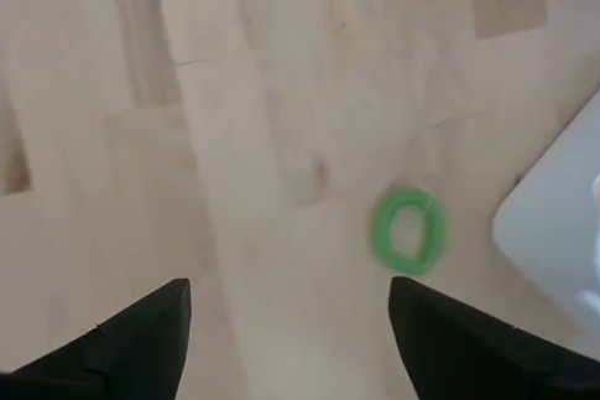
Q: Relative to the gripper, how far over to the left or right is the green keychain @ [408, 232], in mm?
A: 89 millimetres to the right.
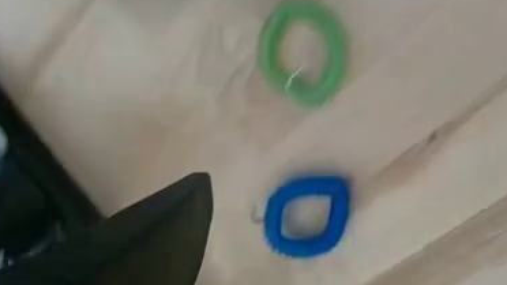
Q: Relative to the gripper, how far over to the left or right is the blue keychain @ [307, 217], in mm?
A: 17 millimetres to the left.
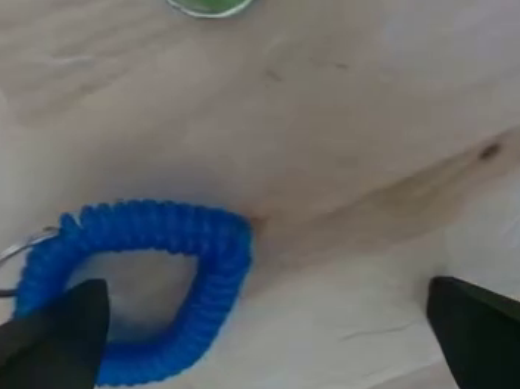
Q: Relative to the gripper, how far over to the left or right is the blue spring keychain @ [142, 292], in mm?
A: 30 millimetres to the left.
